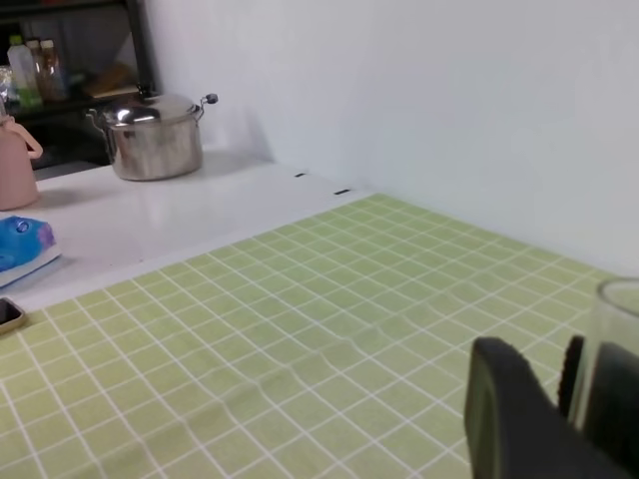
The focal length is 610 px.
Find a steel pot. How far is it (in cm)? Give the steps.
Location: (152, 134)
Opposite edges: (153, 97), (154, 179)
Size in the image = √((154 − 153)² + (179 − 97)²) = 82 px
Physical size ≈ 18.2 cm
Depth = focal length × physical size / size in the image = 610 × 18.2 / 82 = 135.4 cm
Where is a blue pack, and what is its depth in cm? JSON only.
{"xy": [27, 241], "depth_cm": 88.8}
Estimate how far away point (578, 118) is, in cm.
75.3
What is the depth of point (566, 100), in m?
0.759
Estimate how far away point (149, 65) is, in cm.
174.7
